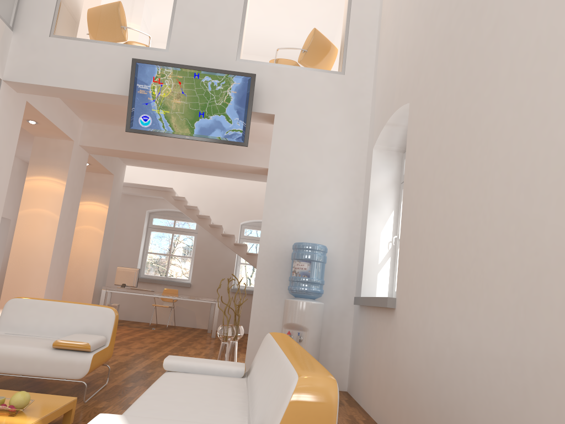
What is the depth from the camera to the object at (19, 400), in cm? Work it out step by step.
Edges: (9, 400), (30, 400)
True span across the line of sight ≈ 11.3 cm
Apparent span = 30 − 9 = 21 px
Focal length ≈ 490 px
Depth = focal length × true span / apparent span = 490 × 11.3 / 21 = 263.7 cm
